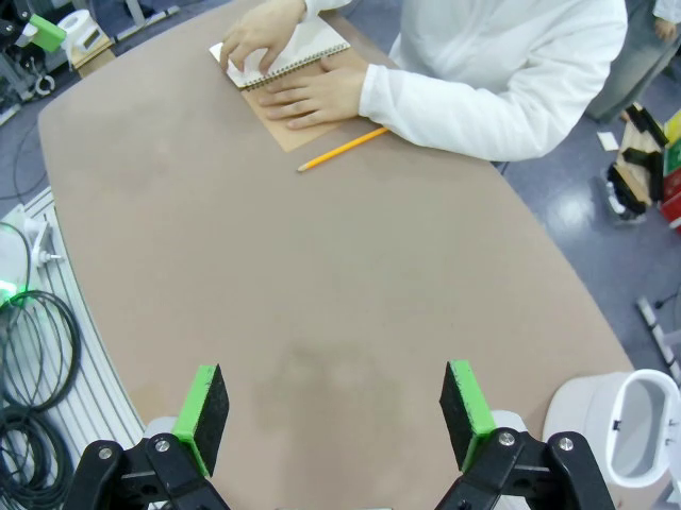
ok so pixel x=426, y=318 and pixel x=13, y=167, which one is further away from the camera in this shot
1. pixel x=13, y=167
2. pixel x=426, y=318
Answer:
1. pixel x=13, y=167
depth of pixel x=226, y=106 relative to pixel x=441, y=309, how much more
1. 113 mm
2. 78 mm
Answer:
2. 78 mm
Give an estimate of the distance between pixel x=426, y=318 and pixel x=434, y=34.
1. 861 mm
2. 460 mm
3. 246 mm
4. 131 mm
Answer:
2. 460 mm
